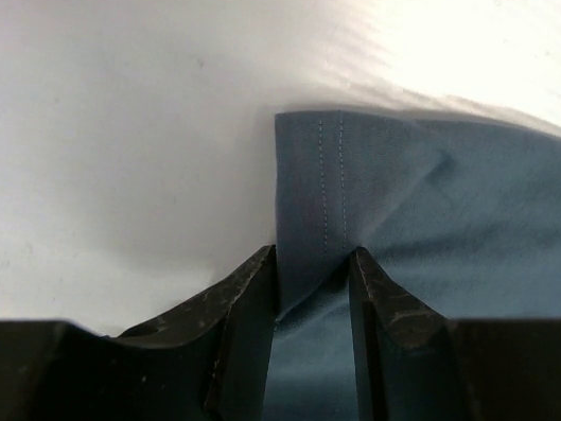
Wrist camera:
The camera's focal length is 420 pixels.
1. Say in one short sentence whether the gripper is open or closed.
The gripper is partly closed, with its fingers pinching the fold of cloth.
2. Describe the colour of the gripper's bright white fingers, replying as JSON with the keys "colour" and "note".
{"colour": "black", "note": "The gripper's fingers are black, not bright white."}
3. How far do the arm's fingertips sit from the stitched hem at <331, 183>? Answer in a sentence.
From the end effector fingertips to the stitched hem at <331, 183> it is 3.0 centimetres.
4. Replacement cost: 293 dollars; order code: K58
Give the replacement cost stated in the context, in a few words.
293 dollars
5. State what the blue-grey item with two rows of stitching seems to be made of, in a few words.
Woven fabric
